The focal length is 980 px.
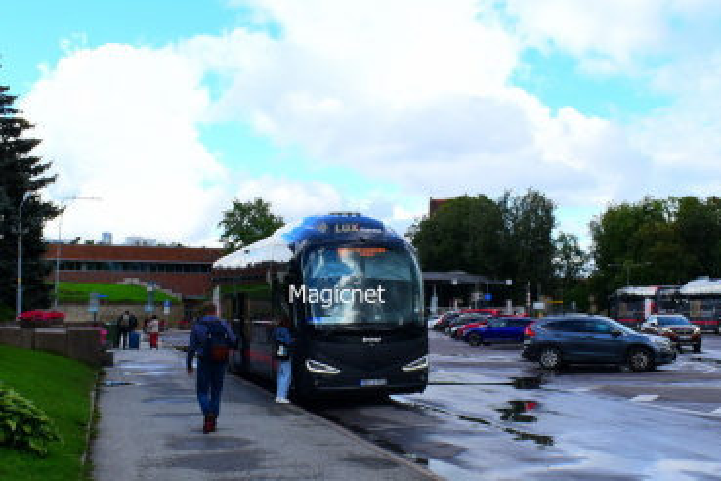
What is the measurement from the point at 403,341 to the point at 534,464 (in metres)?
6.41

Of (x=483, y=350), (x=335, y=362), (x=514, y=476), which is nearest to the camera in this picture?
(x=514, y=476)

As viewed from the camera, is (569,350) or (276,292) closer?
(276,292)

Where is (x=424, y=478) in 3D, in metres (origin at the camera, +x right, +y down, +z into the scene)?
(0.63, 2.32, 9.45)

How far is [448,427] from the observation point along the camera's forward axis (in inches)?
586

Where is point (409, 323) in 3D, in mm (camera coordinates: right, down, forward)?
(879, 1500, 17597)

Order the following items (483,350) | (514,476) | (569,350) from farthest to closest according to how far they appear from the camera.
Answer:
(483,350), (569,350), (514,476)

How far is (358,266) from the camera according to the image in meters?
17.7

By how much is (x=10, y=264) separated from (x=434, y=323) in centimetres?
3659

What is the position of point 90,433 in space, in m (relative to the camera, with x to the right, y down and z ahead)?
(-3.62, 2.58, 12.93)

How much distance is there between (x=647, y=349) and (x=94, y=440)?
18675 mm

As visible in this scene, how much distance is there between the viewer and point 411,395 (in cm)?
2017

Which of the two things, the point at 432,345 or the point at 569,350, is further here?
the point at 432,345

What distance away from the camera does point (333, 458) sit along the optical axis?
10.8 metres

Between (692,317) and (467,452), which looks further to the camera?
(692,317)

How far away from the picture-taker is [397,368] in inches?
687

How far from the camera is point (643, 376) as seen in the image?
25507mm

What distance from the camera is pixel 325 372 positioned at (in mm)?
16984

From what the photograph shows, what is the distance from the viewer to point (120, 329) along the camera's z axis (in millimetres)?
45912

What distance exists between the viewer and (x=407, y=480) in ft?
30.7

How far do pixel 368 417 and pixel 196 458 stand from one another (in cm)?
597

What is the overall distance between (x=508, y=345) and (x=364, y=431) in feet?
120

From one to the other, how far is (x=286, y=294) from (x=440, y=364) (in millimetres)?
15243
